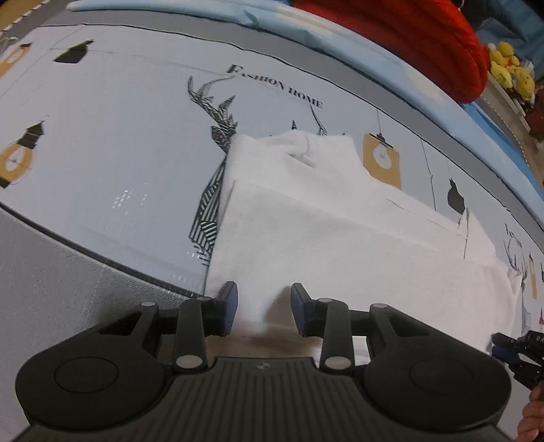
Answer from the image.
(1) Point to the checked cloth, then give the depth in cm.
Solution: no checked cloth in this image
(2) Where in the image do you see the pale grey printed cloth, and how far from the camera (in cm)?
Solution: (119, 135), 18.9 centimetres
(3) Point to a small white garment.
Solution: (340, 231)
